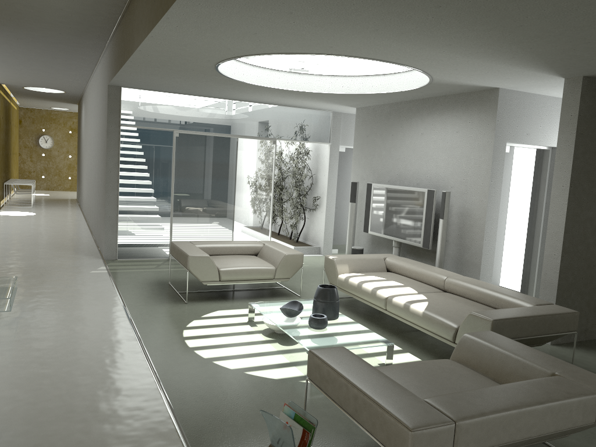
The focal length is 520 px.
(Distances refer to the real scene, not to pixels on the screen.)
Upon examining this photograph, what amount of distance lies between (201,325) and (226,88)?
3.71 meters

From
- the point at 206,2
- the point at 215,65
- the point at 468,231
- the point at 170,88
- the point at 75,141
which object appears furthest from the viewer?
the point at 75,141

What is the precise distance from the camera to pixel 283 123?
30.0ft

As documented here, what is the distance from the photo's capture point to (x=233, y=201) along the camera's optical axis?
8875 millimetres

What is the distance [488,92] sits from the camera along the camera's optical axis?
20.0 feet

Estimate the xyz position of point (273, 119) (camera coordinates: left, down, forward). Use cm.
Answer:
(43, -183, 904)

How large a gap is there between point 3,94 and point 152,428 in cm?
1411

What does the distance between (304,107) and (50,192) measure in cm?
1476

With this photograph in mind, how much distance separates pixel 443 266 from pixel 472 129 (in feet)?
5.64

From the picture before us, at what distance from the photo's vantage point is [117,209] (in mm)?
8130

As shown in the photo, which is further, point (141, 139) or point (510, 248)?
point (141, 139)

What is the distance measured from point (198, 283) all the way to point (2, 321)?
2532 mm

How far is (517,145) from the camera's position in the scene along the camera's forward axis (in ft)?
20.7

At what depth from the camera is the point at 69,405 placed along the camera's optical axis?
3407 millimetres

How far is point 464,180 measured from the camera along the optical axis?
6428 millimetres

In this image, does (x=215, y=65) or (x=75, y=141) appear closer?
(x=215, y=65)

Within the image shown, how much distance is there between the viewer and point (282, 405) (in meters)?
3.59

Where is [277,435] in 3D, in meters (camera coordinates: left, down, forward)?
(0.11, 1.19, 2.89)

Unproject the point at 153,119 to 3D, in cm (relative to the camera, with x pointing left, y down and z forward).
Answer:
(229, -165, 819)

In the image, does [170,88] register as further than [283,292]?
Yes

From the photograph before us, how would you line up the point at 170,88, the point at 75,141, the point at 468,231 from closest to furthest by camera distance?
1. the point at 468,231
2. the point at 170,88
3. the point at 75,141

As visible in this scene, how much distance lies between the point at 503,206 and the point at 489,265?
0.78 m

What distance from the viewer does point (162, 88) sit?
25.8ft
